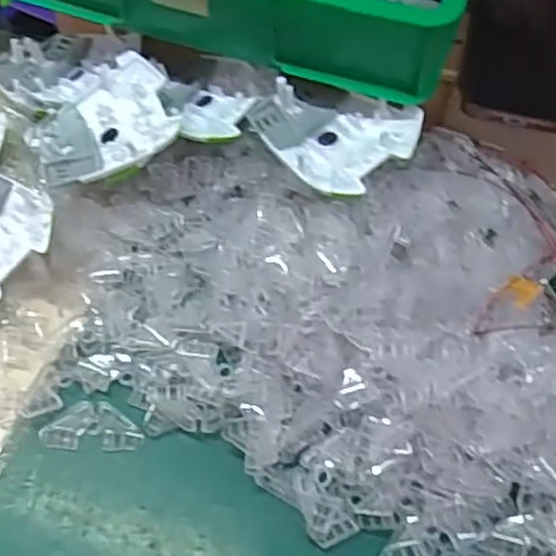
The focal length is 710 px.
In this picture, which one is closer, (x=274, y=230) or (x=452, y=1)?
(x=452, y=1)

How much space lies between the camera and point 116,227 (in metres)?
0.531

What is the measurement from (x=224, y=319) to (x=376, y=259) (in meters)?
0.110

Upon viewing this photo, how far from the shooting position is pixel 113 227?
0.531m

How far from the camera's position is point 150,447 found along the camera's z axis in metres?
0.464

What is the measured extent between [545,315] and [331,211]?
158mm

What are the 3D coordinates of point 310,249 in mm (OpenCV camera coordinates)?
(22, -19, 476)

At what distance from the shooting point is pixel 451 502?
426mm

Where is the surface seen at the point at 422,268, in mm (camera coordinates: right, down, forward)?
(93, -6, 462)

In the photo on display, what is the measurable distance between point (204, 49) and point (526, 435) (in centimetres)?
37.6

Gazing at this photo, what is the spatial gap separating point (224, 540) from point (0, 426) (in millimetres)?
165

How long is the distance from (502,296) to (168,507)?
250 mm

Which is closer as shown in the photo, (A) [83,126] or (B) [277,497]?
(B) [277,497]

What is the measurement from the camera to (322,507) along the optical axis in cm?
43.7

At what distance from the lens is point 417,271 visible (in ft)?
1.517

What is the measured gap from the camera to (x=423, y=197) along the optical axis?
0.501 meters

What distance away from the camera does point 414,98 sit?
0.505 m

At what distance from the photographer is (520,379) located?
1.411 ft

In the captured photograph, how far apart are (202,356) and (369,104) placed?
0.732 ft

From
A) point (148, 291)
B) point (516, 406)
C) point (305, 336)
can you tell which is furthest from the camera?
point (148, 291)

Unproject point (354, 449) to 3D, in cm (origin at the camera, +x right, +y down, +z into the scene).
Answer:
(4.7, 10.6, 44.6)

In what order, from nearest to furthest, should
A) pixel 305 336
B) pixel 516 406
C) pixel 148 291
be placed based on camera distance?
pixel 516 406, pixel 305 336, pixel 148 291

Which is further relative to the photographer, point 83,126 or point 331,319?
point 83,126
